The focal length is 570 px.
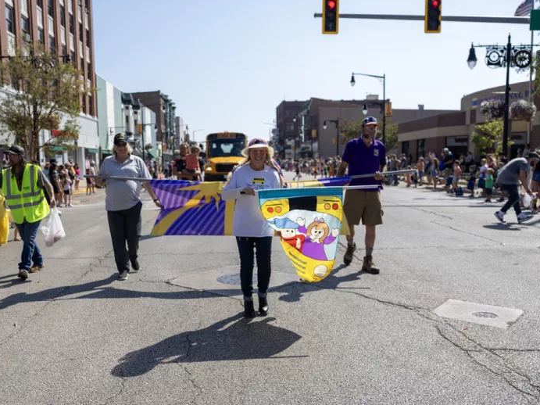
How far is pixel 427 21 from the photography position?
1754 centimetres

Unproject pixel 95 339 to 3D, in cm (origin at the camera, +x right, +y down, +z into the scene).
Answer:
(-153, 120, 489)

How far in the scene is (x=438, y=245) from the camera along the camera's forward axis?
32.6 ft

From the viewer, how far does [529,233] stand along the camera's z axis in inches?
450

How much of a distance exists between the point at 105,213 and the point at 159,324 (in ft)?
40.7

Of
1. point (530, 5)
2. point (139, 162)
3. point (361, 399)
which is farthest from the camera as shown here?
point (530, 5)

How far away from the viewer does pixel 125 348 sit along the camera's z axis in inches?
184

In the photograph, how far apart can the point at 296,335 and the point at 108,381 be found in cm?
174

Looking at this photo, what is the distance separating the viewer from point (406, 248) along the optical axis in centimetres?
968

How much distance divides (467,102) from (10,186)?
70442mm

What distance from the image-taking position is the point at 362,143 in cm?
774

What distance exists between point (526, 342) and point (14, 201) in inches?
249

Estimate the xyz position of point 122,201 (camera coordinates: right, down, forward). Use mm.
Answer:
(-1959, -16, 7463)

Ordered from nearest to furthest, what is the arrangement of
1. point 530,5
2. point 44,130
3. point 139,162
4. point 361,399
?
point 361,399
point 139,162
point 530,5
point 44,130

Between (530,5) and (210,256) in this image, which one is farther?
(530,5)

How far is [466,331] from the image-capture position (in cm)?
516

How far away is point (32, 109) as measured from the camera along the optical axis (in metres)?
27.8

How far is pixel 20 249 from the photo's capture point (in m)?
10.1

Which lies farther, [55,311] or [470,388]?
[55,311]

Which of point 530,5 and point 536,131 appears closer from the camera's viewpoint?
point 530,5

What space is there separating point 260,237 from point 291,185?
1213 mm

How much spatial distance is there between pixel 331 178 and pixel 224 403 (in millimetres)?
4278

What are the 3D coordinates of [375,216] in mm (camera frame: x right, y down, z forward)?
(1396, 186, 7722)
